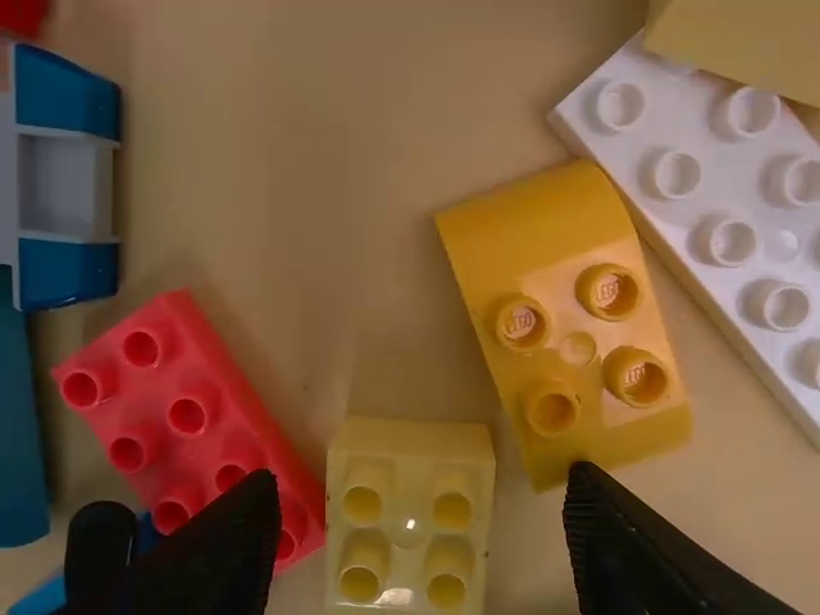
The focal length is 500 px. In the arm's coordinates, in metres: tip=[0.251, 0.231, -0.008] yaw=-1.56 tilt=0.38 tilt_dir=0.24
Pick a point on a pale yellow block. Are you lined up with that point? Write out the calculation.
Pale yellow block: pixel (409, 513)
Where the gripper would land: (423, 491)
Error right in the image ≈ -0.003 m
Error up in the image ≈ -0.004 m
Image right, in the arm's axes = (cos(yaw), sin(yaw)) = (cos(-1.56), sin(-1.56)) = (0.011, -1.000)
Image up, in the arm's axes = (-sin(yaw), cos(yaw)) = (1.000, 0.011)
Move = error right × image right + error up × image up = -0.003 × (0.011, -1.000) + (-0.004) × (1.000, 0.011) = (-0.004, 0.003) m
Goal = tip + move = (0.251, 0.231) + (-0.004, 0.003) = (0.247, 0.234) m
Length of the move = √((-0.004)² + 0.003²) = 0.005 m
Lined up (within 0.02 m)? 0.005 < 0.02, so yes
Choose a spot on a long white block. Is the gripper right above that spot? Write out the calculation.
Long white block: pixel (718, 205)
Where the gripper would land: (423, 491)
Error right in the image ≈ 0.057 m
Error up in the image ≈ 0.054 m
Image right, in the arm's axes = (cos(yaw), sin(yaw)) = (cos(-1.56), sin(-1.56)) = (0.011, -1.000)
Image up, in the arm's axes = (-sin(yaw), cos(yaw)) = (1.000, 0.011)
Move = error right × image right + error up × image up = 0.057 × (0.011, -1.000) + 0.054 × (1.000, 0.011) = (0.055, -0.056) m
Goal = tip + move = (0.251, 0.231) + (0.055, -0.056) = (0.306, 0.175) m
Length of the move = √(0.055² + (-0.056)²) = 0.078 m
Lined up (within 0.02 m)? 0.078 ≥ 0.02, so no
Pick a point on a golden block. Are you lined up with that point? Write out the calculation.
Golden block: pixel (564, 320)
Where the gripper would land: (423, 491)
Error right in the image ≈ 0.026 m
Error up in the image ≈ 0.033 m
Image right, in the arm's axes = (cos(yaw), sin(yaw)) = (cos(-1.56), sin(-1.56)) = (0.011, -1.000)
Image up, in the arm's axes = (-sin(yaw), cos(yaw)) = (1.000, 0.011)
Move = error right × image right + error up × image up = 0.026 × (0.011, -1.000) + 0.033 × (1.000, 0.011) = (0.033, -0.026) m
Goal = tip + move = (0.251, 0.231) + (0.033, -0.026) = (0.284, 0.205) m
Length of the move = √(0.033² + (-0.026)²) = 0.042 m
Lined up (within 0.02 m)? 0.042 ≥ 0.02, so no
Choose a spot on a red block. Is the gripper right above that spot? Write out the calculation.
Red block: pixel (192, 410)
Where the gripper would land: (423, 491)
Error right in the image ≈ -0.050 m
Error up in the image ≈ 0.014 m
Image right, in the arm's axes = (cos(yaw), sin(yaw)) = (cos(-1.56), sin(-1.56)) = (0.011, -1.000)
Image up, in the arm's axes = (-sin(yaw), cos(yaw)) = (1.000, 0.011)
Move = error right × image right + error up × image up = -0.050 × (0.011, -1.000) + 0.014 × (1.000, 0.011) = (0.013, 0.050) m
Goal = tip + move = (0.251, 0.231) + (0.013, 0.050) = (0.264, 0.281) m
Length of the move = √(0.013² + 0.050²) = 0.052 m
Lined up (within 0.02 m)? 0.052 ≥ 0.02, so no
